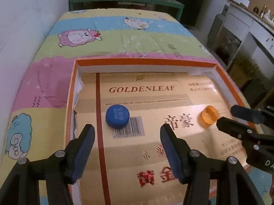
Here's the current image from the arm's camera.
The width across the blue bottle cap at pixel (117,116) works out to 3.0 centimeters.
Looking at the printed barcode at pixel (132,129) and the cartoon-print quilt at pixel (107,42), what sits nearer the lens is the printed barcode.
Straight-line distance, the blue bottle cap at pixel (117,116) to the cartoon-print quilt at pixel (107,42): 21.6 centimeters.
